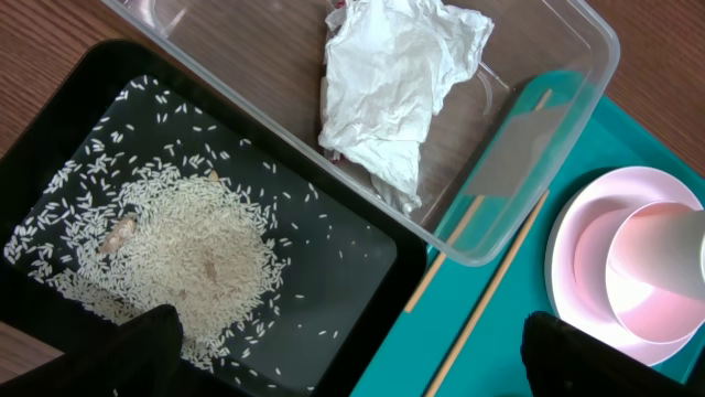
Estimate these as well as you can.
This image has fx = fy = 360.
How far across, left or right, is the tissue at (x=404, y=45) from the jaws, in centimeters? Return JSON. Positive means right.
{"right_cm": 3.6}

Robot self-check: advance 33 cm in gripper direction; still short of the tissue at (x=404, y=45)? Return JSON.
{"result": false}

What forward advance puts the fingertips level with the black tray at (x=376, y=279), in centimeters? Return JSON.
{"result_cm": 16.7}

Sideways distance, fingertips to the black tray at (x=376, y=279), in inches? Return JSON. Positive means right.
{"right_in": 0.7}

